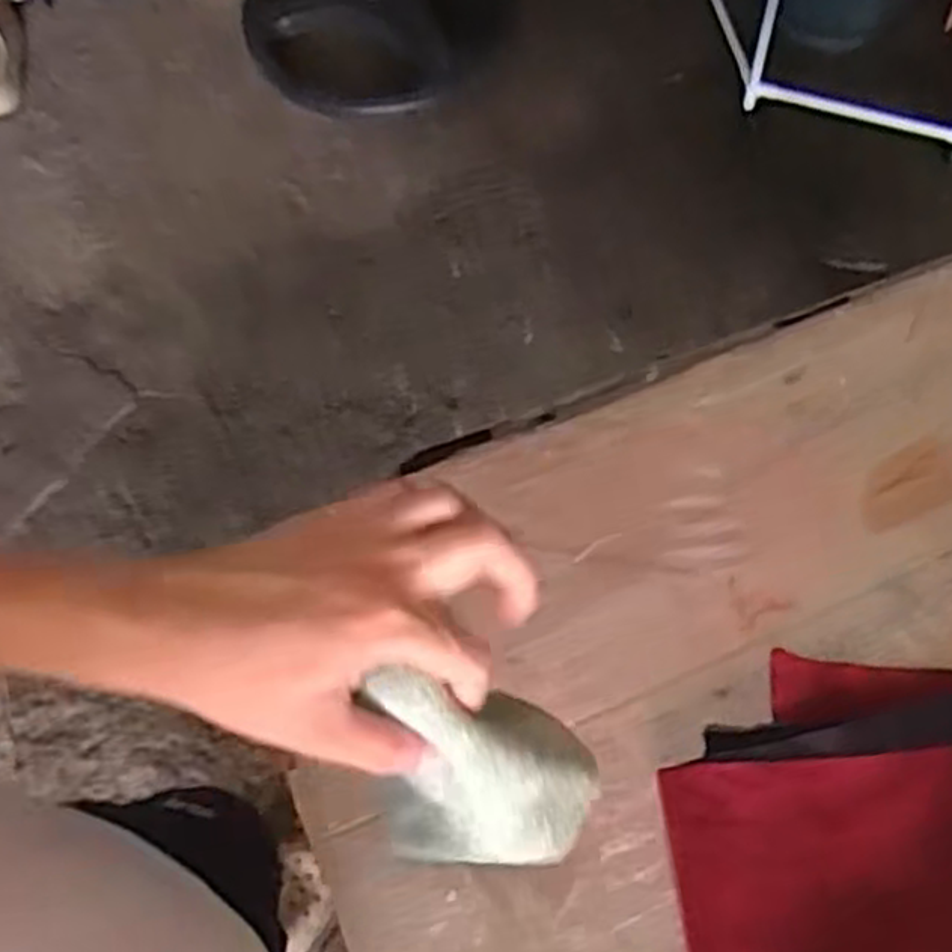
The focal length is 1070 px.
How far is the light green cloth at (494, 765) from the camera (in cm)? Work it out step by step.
Edges: (385, 784), (599, 784)
Physical span ≈ 9.3 cm
Span in pixels = 599 − 385 = 214 px
Depth = focal length × physical span / span in pixels = 1070 × 9.3 / 214 = 46.5 cm
